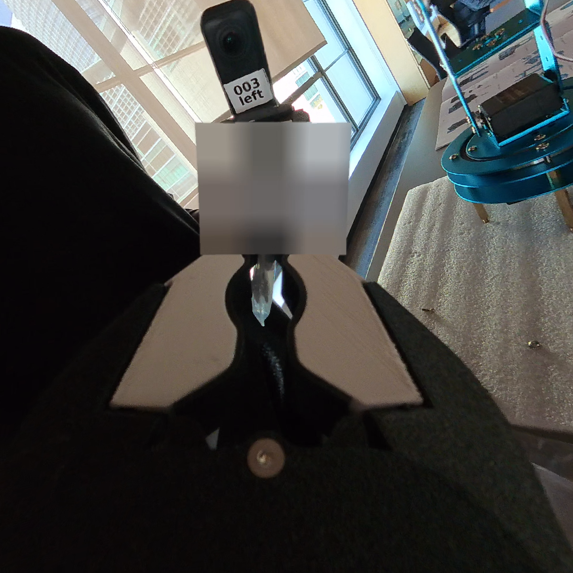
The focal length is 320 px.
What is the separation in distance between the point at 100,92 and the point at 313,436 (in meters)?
2.094

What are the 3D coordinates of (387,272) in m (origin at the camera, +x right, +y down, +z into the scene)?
(0.105, -0.017, 0.343)

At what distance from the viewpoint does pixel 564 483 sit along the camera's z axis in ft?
0.528

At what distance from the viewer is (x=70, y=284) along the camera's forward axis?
230mm

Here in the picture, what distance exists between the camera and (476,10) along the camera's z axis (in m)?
3.134

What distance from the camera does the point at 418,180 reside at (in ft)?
1.487

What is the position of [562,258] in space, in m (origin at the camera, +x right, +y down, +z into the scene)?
(0.193, -0.022, 0.234)

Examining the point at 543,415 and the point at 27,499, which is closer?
the point at 27,499

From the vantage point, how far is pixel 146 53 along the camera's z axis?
178.3cm

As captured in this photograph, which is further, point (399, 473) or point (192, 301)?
point (192, 301)

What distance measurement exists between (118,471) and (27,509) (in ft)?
0.047

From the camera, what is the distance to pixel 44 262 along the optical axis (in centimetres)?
22.0

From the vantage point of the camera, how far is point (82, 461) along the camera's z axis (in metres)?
0.056

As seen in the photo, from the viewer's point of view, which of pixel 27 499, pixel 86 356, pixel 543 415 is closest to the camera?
pixel 27 499

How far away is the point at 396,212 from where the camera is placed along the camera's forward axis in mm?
433

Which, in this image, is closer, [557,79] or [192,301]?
[192,301]

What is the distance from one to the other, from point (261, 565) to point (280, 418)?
0.747 ft

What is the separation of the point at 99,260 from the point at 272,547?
0.257 m

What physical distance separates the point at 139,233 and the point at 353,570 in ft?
0.938

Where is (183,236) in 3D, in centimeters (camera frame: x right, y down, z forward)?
(-10.5, -5.2, 31.3)

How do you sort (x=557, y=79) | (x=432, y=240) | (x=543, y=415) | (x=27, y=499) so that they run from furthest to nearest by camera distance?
1. (x=432, y=240)
2. (x=557, y=79)
3. (x=543, y=415)
4. (x=27, y=499)

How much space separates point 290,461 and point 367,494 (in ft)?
0.040

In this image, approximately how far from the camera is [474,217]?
0.318 meters
